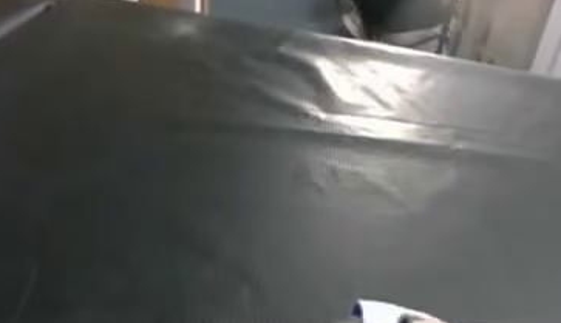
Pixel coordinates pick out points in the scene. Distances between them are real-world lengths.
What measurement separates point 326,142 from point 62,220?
0.568ft

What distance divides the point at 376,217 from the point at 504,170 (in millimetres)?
124

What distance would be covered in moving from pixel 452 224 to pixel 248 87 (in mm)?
201

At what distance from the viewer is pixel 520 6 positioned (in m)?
1.339

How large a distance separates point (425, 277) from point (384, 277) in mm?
24

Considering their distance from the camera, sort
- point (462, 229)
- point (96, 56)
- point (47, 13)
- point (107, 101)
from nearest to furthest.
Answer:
1. point (462, 229)
2. point (107, 101)
3. point (96, 56)
4. point (47, 13)

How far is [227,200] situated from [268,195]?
0.079ft

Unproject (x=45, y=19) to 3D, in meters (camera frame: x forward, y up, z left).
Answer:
(0.484, 0.119, 0.197)

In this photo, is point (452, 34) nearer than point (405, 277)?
No

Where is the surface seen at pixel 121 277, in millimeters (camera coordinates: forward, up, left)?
(254, -56, 75)

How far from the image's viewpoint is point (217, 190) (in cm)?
31.3

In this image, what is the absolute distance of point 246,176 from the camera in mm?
326

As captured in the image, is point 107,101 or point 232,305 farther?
point 107,101

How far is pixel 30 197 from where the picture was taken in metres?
0.296

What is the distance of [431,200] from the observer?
32.1 cm

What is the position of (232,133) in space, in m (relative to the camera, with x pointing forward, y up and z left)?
(0.366, 0.018, 0.031)

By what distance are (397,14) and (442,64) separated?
86.06 inches

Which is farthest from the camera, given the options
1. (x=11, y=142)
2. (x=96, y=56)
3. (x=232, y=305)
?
(x=96, y=56)

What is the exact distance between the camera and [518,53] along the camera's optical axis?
1320 millimetres

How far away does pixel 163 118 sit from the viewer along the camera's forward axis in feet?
1.222

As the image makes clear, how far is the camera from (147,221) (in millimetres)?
286

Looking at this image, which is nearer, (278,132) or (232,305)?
(232,305)

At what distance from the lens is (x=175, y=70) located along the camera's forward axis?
0.433 meters
